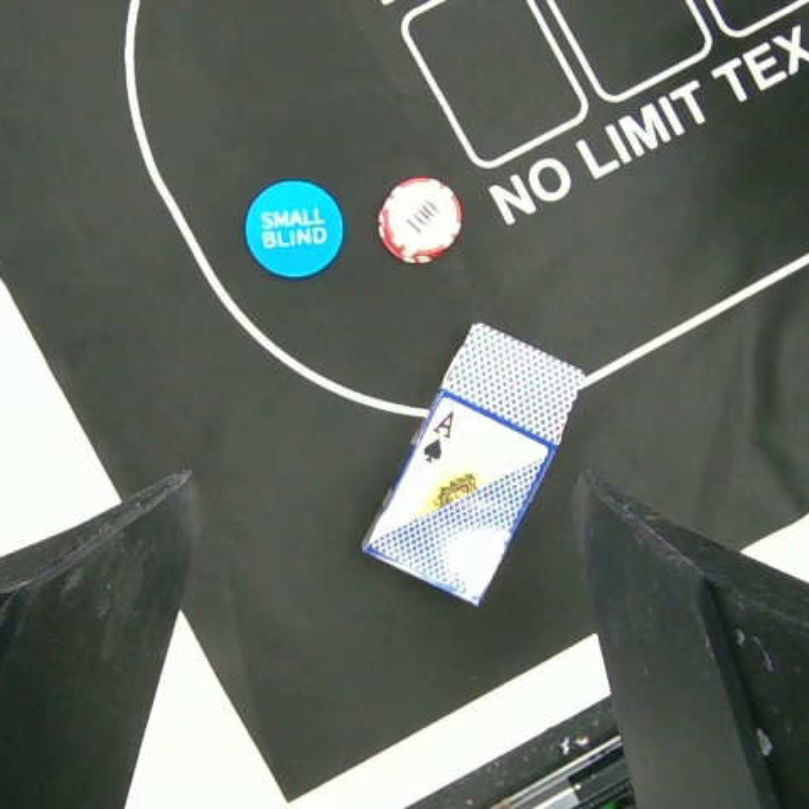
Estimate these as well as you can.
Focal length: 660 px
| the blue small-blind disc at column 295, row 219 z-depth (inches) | 13.6 |
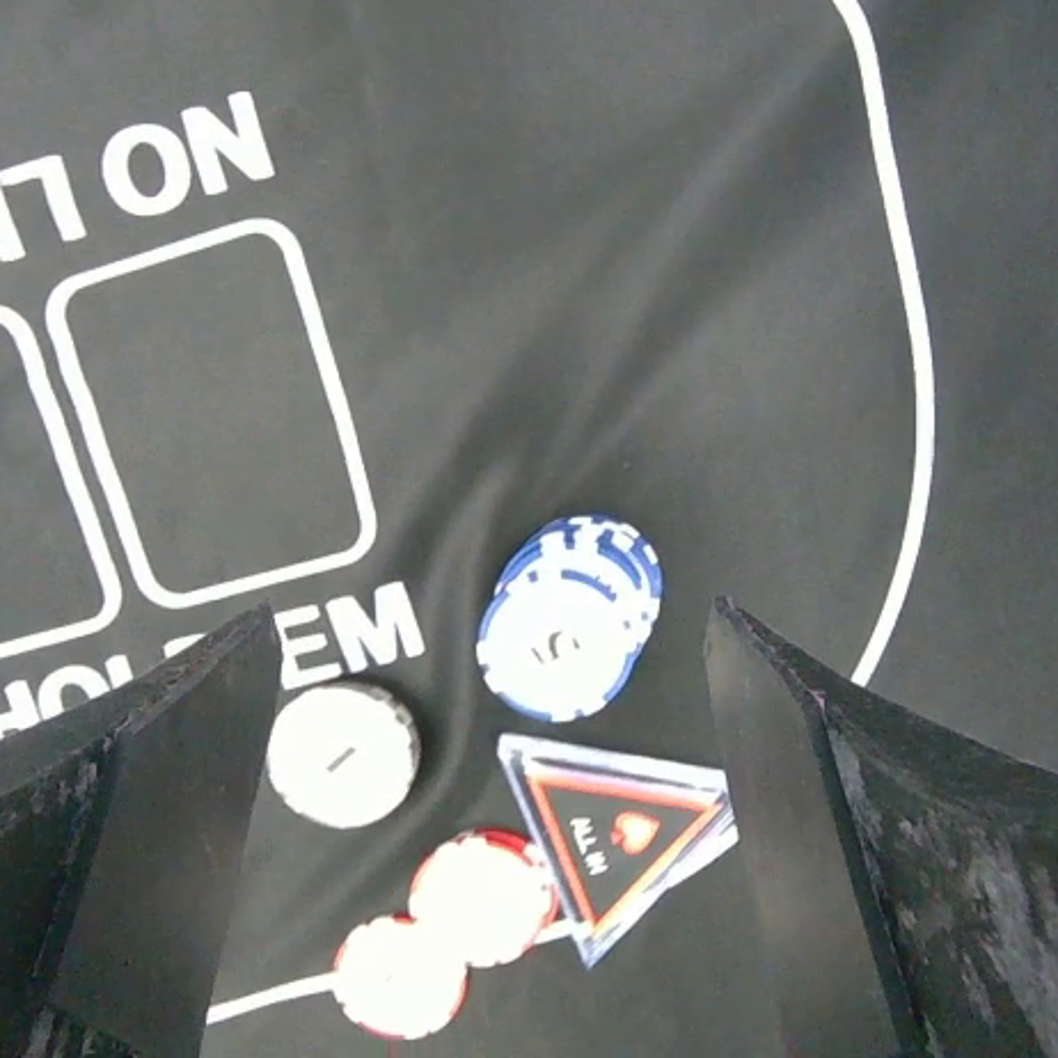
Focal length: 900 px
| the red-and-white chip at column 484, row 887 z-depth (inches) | 10.1 |
